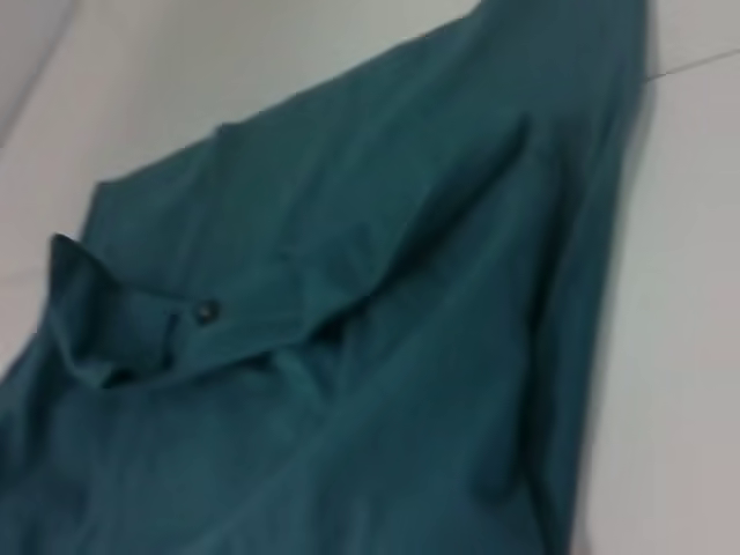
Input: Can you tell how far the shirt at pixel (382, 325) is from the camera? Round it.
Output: 15 in.
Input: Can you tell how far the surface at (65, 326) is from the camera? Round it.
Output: 20 in.
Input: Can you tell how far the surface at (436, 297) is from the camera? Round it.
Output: 15 in.
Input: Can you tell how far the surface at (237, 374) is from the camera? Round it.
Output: 17 in.
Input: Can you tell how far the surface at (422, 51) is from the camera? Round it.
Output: 20 in.
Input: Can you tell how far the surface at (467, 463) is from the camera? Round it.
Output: 12 in.
